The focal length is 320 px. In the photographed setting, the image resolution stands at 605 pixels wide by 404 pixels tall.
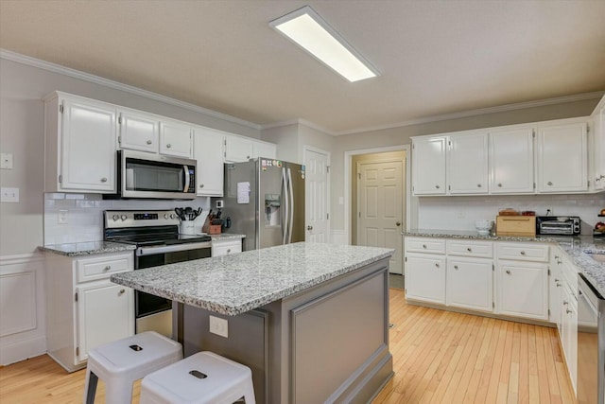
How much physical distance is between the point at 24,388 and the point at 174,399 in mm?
1987

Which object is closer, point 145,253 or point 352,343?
point 352,343

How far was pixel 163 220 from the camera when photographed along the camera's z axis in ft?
11.4

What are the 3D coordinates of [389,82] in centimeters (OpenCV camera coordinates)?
(87, -119, 320)

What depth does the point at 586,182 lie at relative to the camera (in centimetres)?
325

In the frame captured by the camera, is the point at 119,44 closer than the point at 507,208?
Yes

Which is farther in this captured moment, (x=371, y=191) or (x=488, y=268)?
(x=371, y=191)

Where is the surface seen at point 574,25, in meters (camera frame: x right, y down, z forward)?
(1.85, -1.20, 2.17)

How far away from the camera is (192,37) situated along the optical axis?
2.35 m

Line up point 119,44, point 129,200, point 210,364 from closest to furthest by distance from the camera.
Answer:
point 210,364 → point 119,44 → point 129,200

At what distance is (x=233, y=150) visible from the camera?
3.99 m

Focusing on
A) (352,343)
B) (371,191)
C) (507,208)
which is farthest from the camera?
(371,191)

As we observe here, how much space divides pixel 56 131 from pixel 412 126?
4.17m

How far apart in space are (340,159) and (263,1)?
3576 millimetres

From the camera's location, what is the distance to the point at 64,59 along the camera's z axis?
8.82 feet

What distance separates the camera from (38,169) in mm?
2721

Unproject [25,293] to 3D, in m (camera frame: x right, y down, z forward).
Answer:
(-2.27, 0.75, 2.61)

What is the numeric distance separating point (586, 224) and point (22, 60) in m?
5.66

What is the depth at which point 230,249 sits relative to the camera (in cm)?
355

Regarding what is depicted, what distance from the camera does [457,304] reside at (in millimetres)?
3637

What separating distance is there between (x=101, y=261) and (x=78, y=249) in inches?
7.4

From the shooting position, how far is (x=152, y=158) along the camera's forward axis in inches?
121

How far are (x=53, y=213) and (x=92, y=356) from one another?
6.46 ft
